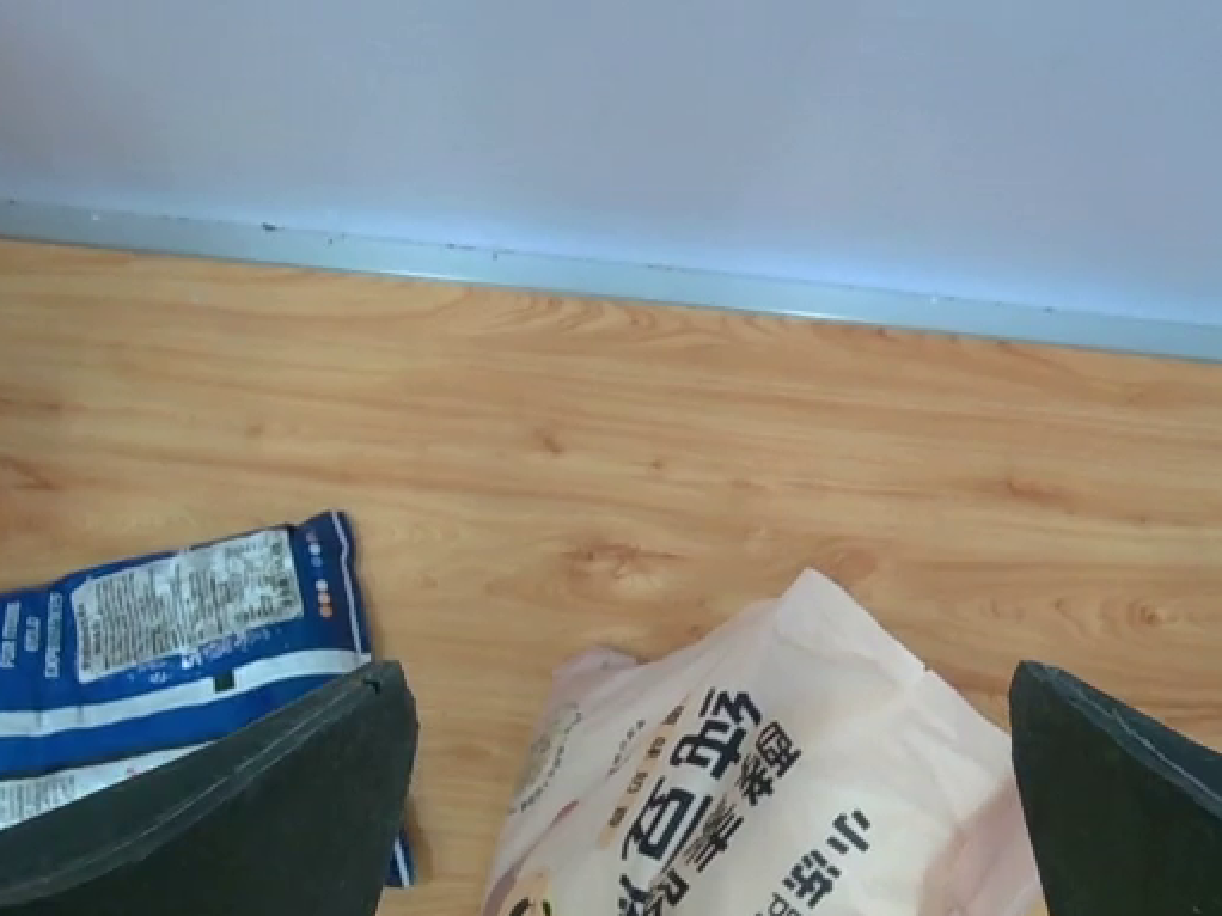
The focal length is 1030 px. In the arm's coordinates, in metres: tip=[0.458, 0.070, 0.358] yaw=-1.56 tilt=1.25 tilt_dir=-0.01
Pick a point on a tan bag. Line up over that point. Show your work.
Tan bag: pixel (771, 776)
Spot straight below the gripper: (658, 825)
Offset right in the picture ≈ 0.035 m
Offset up in the picture ≈ 0.019 m
Picture right, in the arm's axes = (cos(yaw), sin(yaw)) = (cos(-1.56), sin(-1.56)) = (0.011, -1.000)
Picture up, in the arm's axes = (-sin(yaw), cos(yaw)) = (1.000, 0.011)
Move = offset right × picture right + offset up × picture up = 0.035 × (0.011, -1.000) + 0.019 × (1.000, 0.011) = (0.019, -0.035) m
Goal = tip + move = (0.458, 0.070) + (0.019, -0.035) = (0.477, 0.035) m
Distance to move = √(0.019² + (-0.035)²) = 0.040 m
Lined up before moving (within 0.02 m)? 0.040 ≥ 0.02, so no
